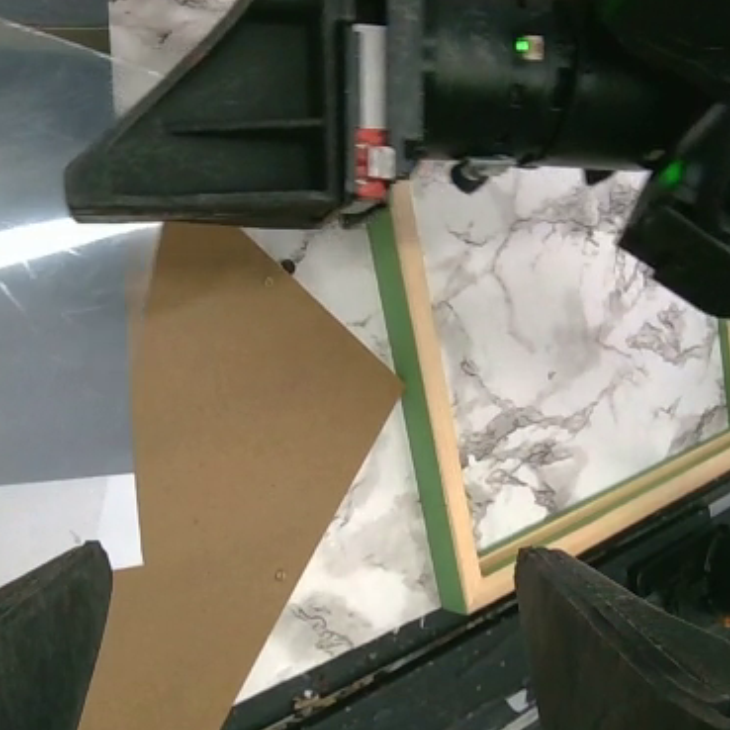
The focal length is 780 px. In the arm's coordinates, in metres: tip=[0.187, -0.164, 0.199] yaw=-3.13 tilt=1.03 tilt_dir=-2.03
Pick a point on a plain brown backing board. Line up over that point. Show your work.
Plain brown backing board: at (260, 402)
Spot straight below the gripper: (52, 518)
Gap right in the image ≈ 0.091 m
Gap up in the image ≈ 0.048 m
Image right, in the arm's axes = (cos(yaw), sin(yaw)) = (cos(-3.13), sin(-3.13)) = (-1.000, -0.012)
Image up, in the arm's axes = (-sin(yaw), cos(yaw)) = (0.012, -1.000)
Move = gap right × image right + gap up × image up = 0.091 × (-1.000, -0.012) + 0.048 × (0.012, -1.000) = (-0.090, -0.049) m
New position = tip + move = (0.187, -0.164) + (-0.090, -0.049) = (0.097, -0.213) m
Length of the move = √((-0.090)² + (-0.049)²) = 0.102 m
Lined up before the move (within 0.02 m)? 0.102 ≥ 0.02, so no
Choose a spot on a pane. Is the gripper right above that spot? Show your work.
Pane: at (580, 390)
Spot straight below the gripper: (52, 518)
Gap right in the image ≈ 0.321 m
Gap up in the image ≈ 0.065 m
Image right, in the arm's axes = (cos(yaw), sin(yaw)) = (cos(-3.13), sin(-3.13)) = (-1.000, -0.012)
Image up, in the arm's axes = (-sin(yaw), cos(yaw)) = (0.012, -1.000)
Move = gap right × image right + gap up × image up = 0.321 × (-1.000, -0.012) + 0.065 × (0.012, -1.000) = (-0.320, -0.069) m
New position = tip + move = (0.187, -0.164) + (-0.320, -0.069) = (-0.133, -0.233) m
Length of the move = √((-0.320)² + (-0.069)²) = 0.327 m
Lined up (within 0.02 m)? 0.327 ≥ 0.02, so no
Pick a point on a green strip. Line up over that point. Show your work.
Green strip: at (382, 244)
Spot straight below the gripper: (52, 518)
Gap right in the image ≈ 0.154 m
Gap up in the image ≈ 0.127 m
Image right, in the arm's axes = (cos(yaw), sin(yaw)) = (cos(-3.13), sin(-3.13)) = (-1.000, -0.012)
Image up, in the arm's axes = (-sin(yaw), cos(yaw)) = (0.012, -1.000)
Move = gap right × image right + gap up × image up = 0.154 × (-1.000, -0.012) + 0.127 × (0.012, -1.000) = (-0.152, -0.129) m
New position = tip + move = (0.187, -0.164) + (-0.152, -0.129) = (0.035, -0.293) m
Length of the move = √((-0.152)² + (-0.129)²) = 0.199 m
Lined up before the move (within 0.02 m)? 0.199 ≥ 0.02, so no
